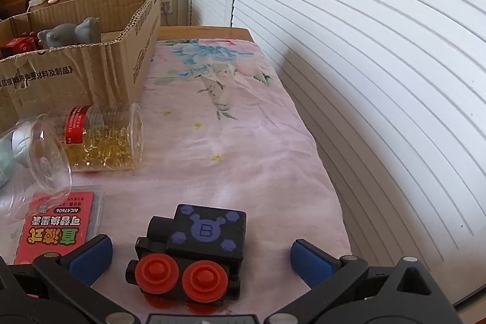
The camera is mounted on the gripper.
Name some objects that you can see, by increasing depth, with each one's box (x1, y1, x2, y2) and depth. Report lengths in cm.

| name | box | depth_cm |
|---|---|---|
| black toy train | [126, 204, 246, 307] | 12.2 |
| red card packet | [14, 191, 94, 264] | 14.5 |
| clear plastic jar | [53, 103, 143, 171] | 16.8 |
| gray animal figurine | [38, 17, 101, 48] | 26.8 |

